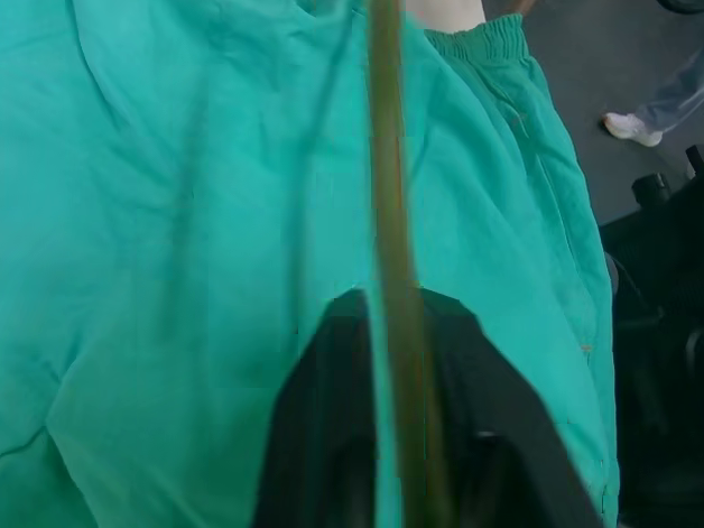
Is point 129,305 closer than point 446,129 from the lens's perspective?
Yes

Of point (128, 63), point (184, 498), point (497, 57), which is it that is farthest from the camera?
point (497, 57)

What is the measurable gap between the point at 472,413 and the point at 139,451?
0.10 m

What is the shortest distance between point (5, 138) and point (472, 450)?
0.549ft

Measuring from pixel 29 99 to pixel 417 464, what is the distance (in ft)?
0.56

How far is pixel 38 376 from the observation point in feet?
0.39

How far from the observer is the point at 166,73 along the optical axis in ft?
0.57

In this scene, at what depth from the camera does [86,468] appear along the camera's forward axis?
114mm

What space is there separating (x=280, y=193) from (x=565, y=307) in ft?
0.48

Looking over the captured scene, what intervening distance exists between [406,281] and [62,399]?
9.6 cm

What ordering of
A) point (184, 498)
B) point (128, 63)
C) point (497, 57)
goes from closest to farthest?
point (184, 498)
point (128, 63)
point (497, 57)

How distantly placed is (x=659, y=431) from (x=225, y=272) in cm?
31.6

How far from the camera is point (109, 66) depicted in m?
0.16

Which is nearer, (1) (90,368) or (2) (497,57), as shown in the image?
(1) (90,368)

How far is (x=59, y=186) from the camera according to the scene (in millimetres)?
145

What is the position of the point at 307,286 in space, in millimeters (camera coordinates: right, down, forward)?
(-15, 8, 155)

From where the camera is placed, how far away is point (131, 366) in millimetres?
128

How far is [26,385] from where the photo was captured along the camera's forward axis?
118 mm

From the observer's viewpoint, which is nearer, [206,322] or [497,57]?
[206,322]

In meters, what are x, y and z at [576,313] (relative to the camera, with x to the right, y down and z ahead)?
(0.109, 0.024, 0.214)

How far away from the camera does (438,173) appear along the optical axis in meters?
0.20

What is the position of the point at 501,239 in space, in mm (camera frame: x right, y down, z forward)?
(65, -11, 193)

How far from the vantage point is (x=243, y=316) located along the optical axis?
144 mm
